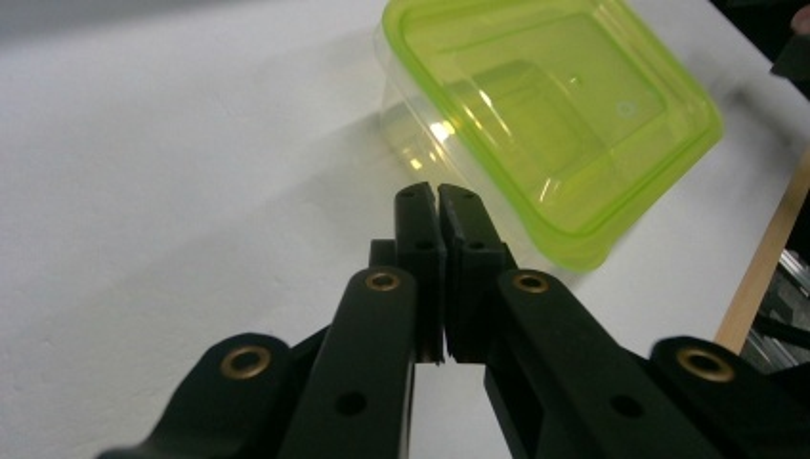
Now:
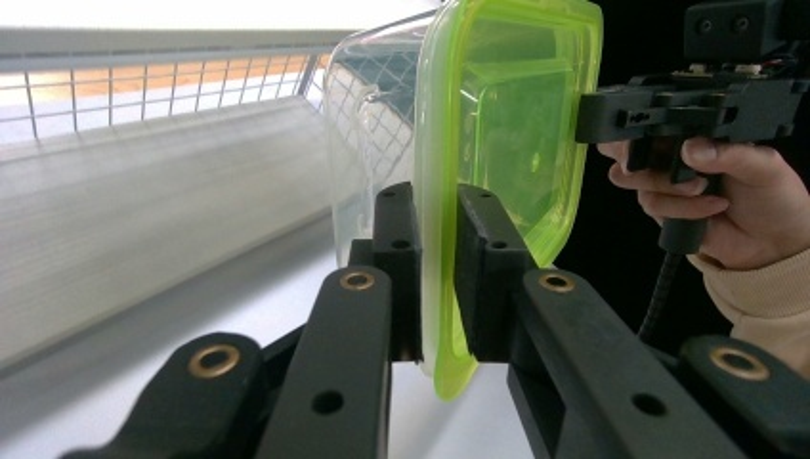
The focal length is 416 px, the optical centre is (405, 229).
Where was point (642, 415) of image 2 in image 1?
on the gripper
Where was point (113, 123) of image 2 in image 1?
out of view
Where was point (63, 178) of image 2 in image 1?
out of view
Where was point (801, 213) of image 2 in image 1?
out of view
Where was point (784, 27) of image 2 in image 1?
out of view
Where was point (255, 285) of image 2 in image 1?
out of view
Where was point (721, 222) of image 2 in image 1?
out of view
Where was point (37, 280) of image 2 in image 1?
out of view
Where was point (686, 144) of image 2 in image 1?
out of view
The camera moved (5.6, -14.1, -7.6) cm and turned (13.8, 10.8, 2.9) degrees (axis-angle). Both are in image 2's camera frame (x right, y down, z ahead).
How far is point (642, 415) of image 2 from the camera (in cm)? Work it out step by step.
Same point in image 1: it moves with the camera, so can't triangulate
Depth ≈ 4.8 cm
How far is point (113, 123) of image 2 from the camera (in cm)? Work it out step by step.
Same point in image 1: out of view, so can't triangulate
Depth ≈ 36.0 cm
